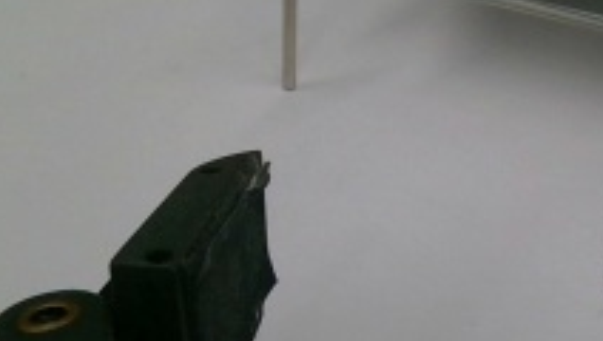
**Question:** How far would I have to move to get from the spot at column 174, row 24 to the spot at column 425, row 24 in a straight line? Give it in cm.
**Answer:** 13.0 cm

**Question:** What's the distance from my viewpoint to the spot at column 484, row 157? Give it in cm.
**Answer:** 26.1 cm

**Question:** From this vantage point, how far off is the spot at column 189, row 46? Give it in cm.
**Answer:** 31.5 cm

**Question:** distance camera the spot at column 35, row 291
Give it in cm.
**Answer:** 21.6 cm

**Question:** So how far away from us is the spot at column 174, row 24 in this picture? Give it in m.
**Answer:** 0.330 m

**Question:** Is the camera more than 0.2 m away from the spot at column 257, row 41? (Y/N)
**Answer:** Y

